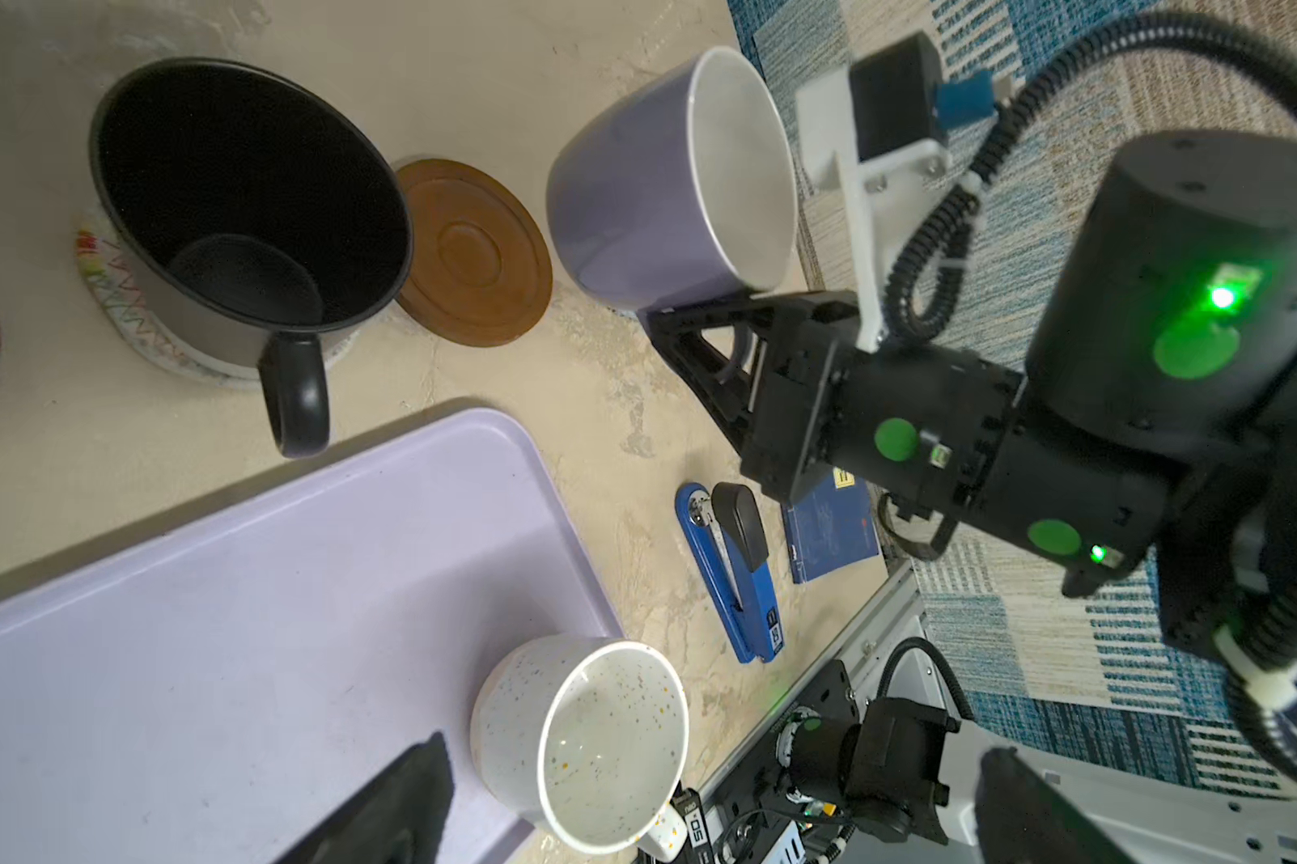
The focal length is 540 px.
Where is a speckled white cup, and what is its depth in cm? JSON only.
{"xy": [582, 702], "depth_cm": 32.3}
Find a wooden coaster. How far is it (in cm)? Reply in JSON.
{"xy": [479, 281], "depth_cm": 33.8}
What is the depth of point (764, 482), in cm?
20.9
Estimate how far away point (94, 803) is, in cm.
20.6
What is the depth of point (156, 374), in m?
0.237
